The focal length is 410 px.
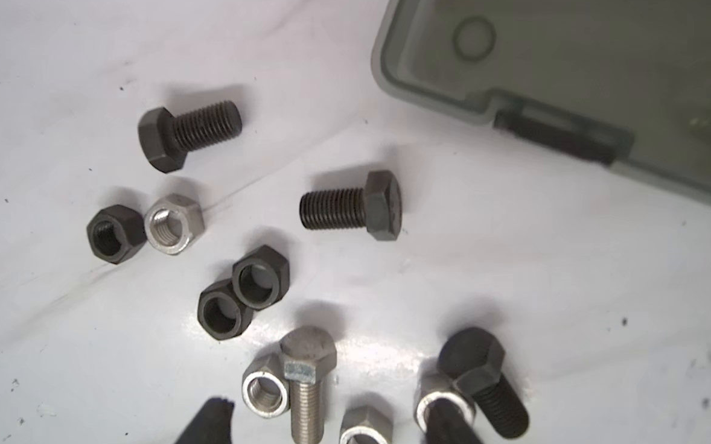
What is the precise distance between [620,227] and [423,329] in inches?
3.38

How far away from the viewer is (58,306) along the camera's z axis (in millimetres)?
216

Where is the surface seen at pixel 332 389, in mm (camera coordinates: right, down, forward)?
(-12, 74, 199)

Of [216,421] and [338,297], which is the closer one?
[216,421]

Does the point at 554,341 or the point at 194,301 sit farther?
the point at 194,301

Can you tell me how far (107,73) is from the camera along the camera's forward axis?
182mm

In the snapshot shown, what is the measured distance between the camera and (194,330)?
8.11 inches

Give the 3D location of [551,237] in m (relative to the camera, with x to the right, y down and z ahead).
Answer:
(0.077, 0.005, 0.167)

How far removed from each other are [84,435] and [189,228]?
0.494 feet

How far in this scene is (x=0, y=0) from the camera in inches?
7.20

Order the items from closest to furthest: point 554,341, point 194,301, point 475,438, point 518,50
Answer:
point 475,438 < point 518,50 < point 554,341 < point 194,301

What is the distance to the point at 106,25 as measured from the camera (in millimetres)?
177

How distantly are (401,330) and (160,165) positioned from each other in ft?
0.412

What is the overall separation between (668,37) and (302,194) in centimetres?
14.6

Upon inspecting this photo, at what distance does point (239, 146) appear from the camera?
18.0 cm

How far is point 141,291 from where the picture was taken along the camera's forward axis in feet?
0.675

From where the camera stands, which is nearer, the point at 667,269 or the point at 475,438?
the point at 475,438

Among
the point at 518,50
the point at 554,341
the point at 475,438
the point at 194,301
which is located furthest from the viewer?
the point at 194,301

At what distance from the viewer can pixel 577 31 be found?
150 millimetres

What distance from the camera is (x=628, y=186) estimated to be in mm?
159

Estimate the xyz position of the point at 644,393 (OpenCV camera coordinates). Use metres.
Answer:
(0.115, 0.063, 0.176)

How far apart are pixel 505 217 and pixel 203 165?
0.442ft

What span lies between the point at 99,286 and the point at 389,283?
0.154 meters
